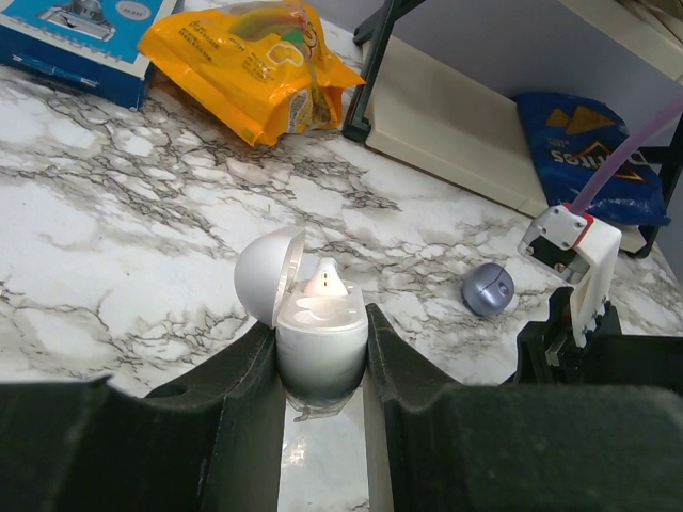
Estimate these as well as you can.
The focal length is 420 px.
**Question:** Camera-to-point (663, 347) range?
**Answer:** 0.224 m

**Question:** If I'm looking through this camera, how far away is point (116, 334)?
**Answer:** 0.256 m

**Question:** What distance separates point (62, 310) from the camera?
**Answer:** 0.249 m

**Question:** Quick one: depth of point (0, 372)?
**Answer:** 0.221 m

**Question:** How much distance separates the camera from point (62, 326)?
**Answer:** 0.245 m

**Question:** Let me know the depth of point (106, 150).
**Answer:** 0.320 m

